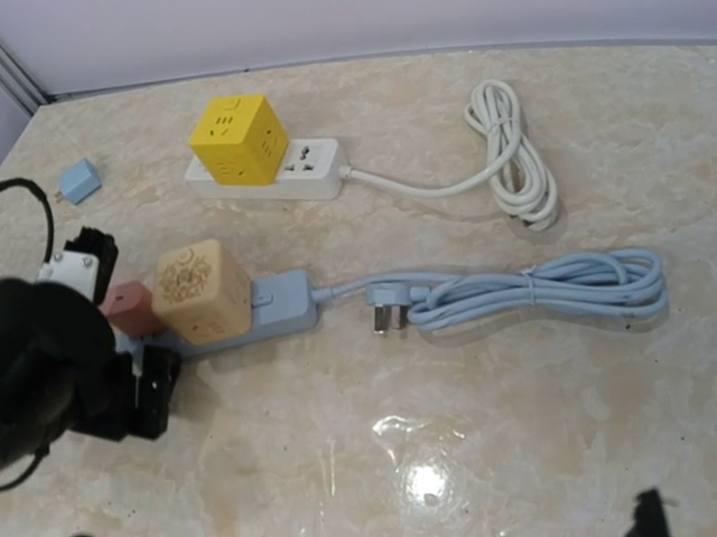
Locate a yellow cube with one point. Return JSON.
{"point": [236, 137]}
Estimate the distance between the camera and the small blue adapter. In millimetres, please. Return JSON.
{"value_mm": 624}
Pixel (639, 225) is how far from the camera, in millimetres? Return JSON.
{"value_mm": 415}
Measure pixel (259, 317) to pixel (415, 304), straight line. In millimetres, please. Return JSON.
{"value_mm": 123}
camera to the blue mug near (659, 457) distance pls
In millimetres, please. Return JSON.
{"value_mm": null}
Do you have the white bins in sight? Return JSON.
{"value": false}
